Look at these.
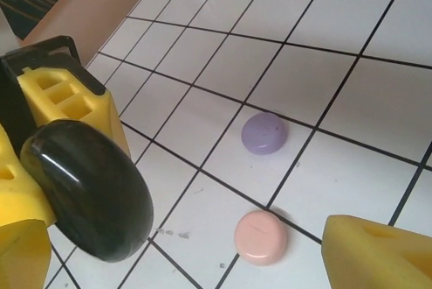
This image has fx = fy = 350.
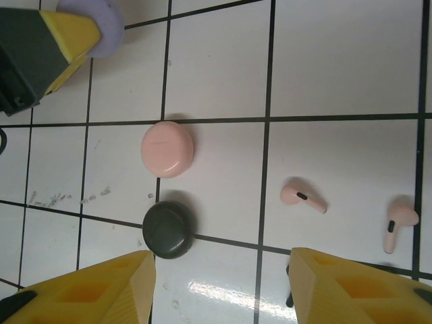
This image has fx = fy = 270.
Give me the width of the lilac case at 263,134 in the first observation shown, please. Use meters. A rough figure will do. Probably around 0.05 m.
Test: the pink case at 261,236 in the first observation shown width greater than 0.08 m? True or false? False.
